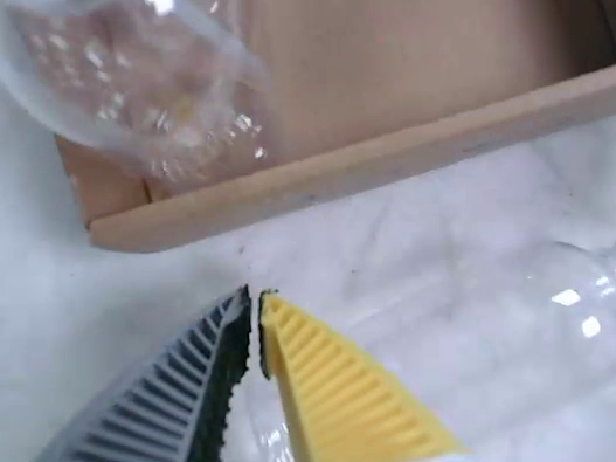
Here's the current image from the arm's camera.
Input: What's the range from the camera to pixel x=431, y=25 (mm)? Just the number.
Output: 171
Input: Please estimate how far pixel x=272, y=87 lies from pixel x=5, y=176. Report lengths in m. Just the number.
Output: 0.09
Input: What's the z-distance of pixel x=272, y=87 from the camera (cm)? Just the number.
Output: 17
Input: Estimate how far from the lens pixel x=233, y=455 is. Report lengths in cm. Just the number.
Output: 16
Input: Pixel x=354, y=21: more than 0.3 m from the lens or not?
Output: No.
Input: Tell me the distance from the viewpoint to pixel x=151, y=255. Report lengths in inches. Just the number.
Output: 7
